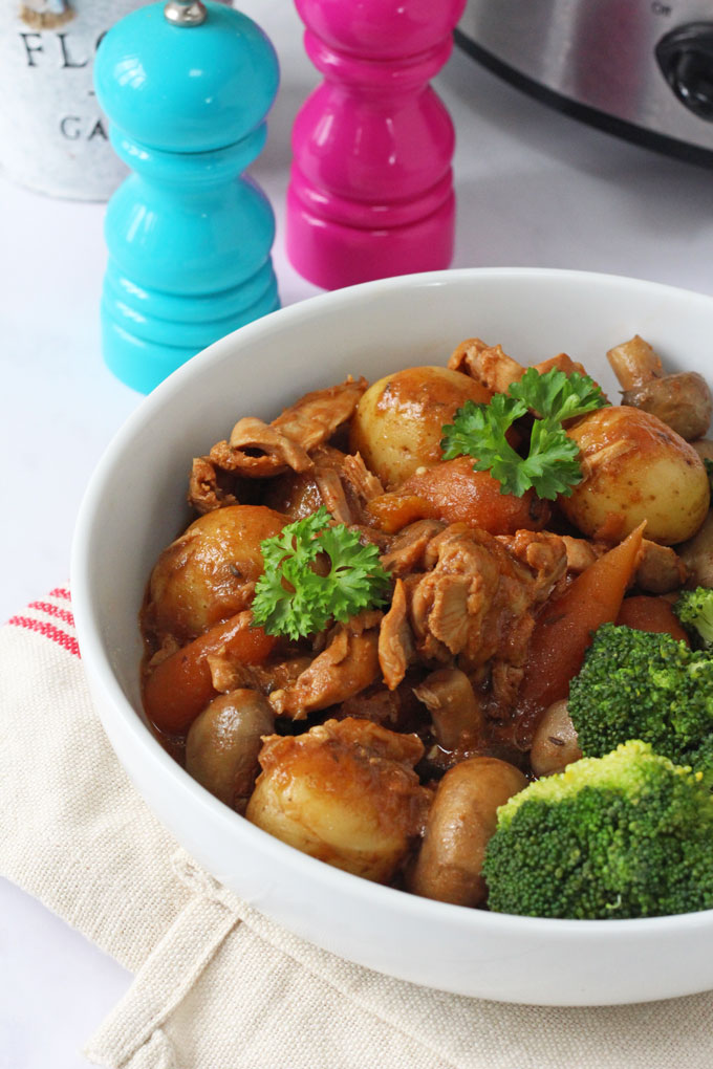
How about the chicken piece near 483,601, does it exceed 3 cm across? Reply YES or NO. Answer: YES
From the image, estimate how long the fresh parsley sprig near 545,432 really is. Answer: 5.1 cm
Jaw opening for the roasted potato near 342,794? Answer: 4.4 cm
How much distance separates the camera from the chicken piece near 483,601? Answer: 50.1 cm
Estimate the fresh parsley sprig near 545,432's real width, not how big it looks in the image. Answer: 3.6 cm
